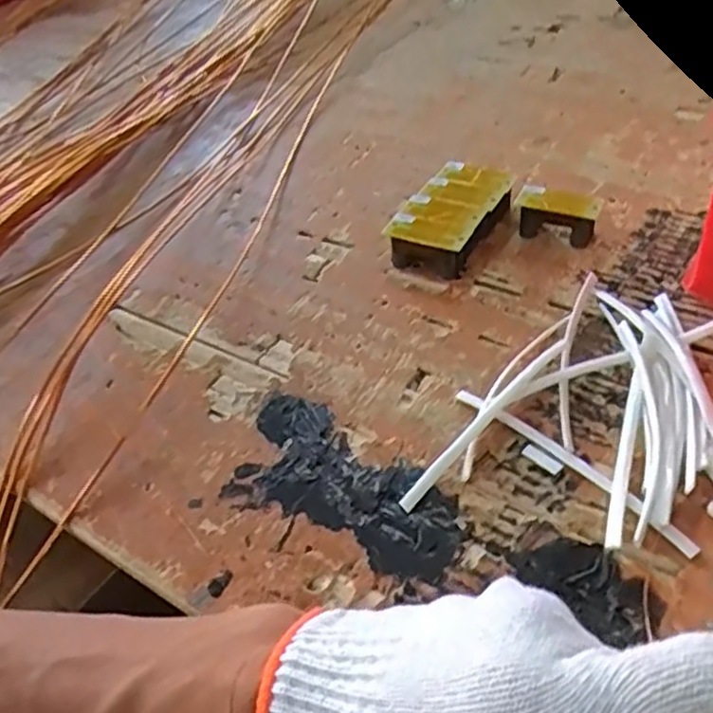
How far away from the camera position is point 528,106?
0.836 m

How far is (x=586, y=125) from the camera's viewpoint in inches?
31.23

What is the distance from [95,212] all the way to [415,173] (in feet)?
1.149

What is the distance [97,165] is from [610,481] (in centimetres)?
64.4

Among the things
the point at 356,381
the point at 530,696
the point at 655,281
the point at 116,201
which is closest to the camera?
the point at 530,696

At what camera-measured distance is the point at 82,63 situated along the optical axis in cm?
108.4

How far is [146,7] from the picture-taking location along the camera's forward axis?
4.102 ft

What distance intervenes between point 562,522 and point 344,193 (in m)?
0.435

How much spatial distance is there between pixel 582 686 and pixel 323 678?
0.260ft

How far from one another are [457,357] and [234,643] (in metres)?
0.332

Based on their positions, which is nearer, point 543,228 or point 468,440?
point 468,440

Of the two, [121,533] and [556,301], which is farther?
[556,301]

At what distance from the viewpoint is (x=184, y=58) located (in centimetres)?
106.3

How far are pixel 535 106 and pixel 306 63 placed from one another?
0.341 m

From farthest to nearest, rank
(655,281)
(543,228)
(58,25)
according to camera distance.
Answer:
(58,25) > (543,228) > (655,281)

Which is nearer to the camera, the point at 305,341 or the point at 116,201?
the point at 305,341

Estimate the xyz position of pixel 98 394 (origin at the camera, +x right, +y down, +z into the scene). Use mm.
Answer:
(-200, 30, 542)

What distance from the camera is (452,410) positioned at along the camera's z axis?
490mm

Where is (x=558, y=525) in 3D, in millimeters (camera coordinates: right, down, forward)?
(120, 100, 414)

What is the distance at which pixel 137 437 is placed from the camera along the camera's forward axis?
1.621ft

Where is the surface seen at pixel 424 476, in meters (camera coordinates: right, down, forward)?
(0.043, 0.076, 0.441)

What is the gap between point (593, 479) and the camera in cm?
43.3

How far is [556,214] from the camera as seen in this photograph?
60.8 centimetres
